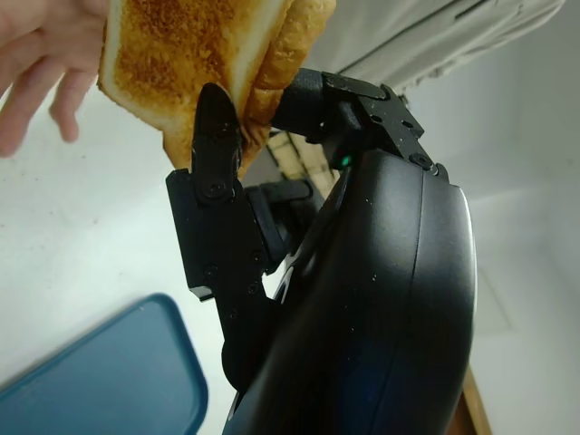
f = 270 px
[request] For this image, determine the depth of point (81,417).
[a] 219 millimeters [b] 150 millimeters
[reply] [a] 219 millimeters
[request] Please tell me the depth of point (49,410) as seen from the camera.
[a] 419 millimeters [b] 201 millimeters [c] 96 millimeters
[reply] [b] 201 millimeters
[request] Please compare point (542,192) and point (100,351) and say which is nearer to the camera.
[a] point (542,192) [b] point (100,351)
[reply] [b] point (100,351)
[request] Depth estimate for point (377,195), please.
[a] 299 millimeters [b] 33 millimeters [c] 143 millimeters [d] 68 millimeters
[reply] [d] 68 millimeters
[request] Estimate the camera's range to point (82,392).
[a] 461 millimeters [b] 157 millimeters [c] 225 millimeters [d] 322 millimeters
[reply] [c] 225 millimeters
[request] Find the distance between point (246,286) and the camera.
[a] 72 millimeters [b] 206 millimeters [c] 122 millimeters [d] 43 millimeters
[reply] [a] 72 millimeters
